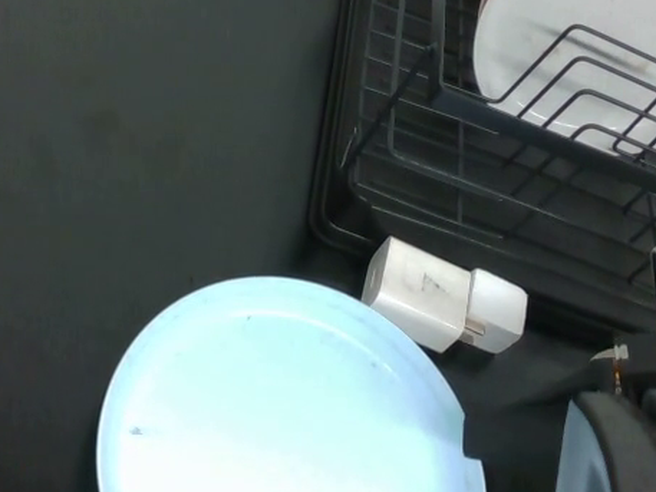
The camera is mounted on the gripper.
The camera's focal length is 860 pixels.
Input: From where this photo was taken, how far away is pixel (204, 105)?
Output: roughly 549 mm
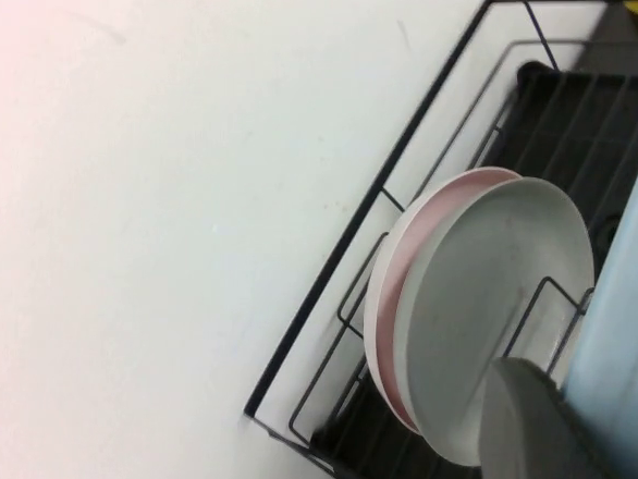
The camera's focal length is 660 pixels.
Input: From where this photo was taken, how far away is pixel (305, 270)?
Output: roughly 540 mm
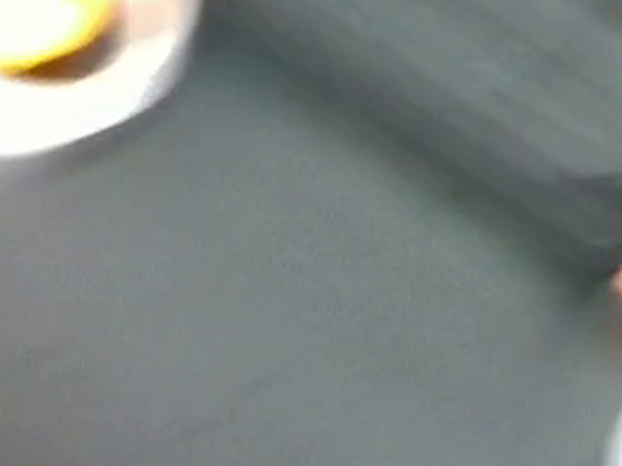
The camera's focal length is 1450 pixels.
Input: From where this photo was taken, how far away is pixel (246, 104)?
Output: roughly 516 mm
